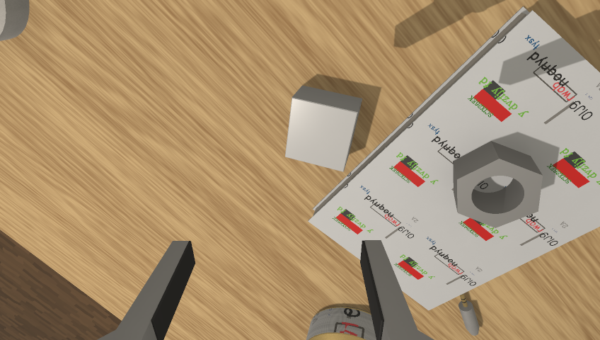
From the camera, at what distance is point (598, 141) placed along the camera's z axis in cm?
16.8

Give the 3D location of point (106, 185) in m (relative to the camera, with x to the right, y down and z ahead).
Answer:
(-0.183, 0.014, 0.315)

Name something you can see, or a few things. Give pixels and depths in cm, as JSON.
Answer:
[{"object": "block", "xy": [322, 127], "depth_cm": 19.7}, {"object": "nut", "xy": [502, 200], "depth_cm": 18.8}, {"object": "plug", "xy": [468, 316], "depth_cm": 26.2}, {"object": "book", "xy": [464, 114], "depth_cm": 17.9}]

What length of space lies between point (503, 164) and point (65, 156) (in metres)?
0.350

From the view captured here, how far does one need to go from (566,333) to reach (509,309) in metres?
0.045

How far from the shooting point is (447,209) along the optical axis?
21.1 cm

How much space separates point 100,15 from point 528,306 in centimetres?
37.4

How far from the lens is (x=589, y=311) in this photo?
9.51 inches

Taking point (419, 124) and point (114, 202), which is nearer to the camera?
point (419, 124)

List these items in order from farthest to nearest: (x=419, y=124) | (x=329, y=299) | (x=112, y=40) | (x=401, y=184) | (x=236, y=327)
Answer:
(x=236, y=327) > (x=329, y=299) > (x=112, y=40) > (x=401, y=184) > (x=419, y=124)

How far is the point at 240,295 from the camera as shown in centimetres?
34.8

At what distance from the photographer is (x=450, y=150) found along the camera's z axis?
19.1cm

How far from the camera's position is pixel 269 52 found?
0.207m

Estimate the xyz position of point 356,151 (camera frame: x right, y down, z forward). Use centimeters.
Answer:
(3.9, -1.2, 22.6)

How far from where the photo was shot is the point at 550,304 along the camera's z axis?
0.248m

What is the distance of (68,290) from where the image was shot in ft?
7.462

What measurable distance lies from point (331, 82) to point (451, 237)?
5.09 inches

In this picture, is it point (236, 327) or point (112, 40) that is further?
point (236, 327)
